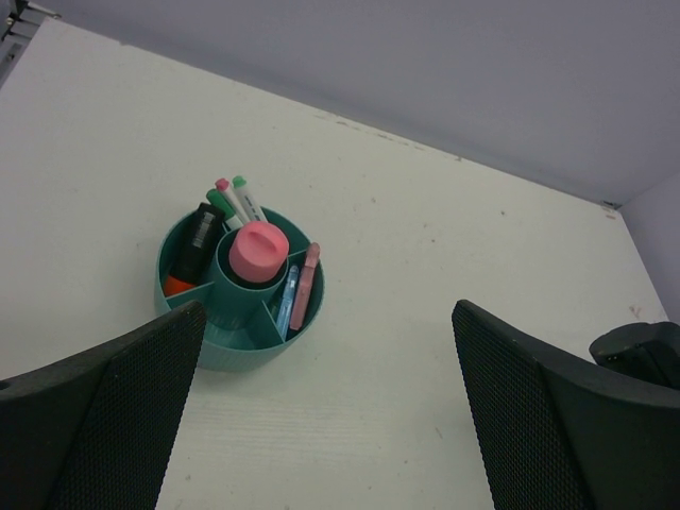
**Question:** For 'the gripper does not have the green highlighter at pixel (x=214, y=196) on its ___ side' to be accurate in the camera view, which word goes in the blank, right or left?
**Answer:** Right.

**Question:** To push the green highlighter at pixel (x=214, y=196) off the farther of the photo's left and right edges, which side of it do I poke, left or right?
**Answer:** Left.

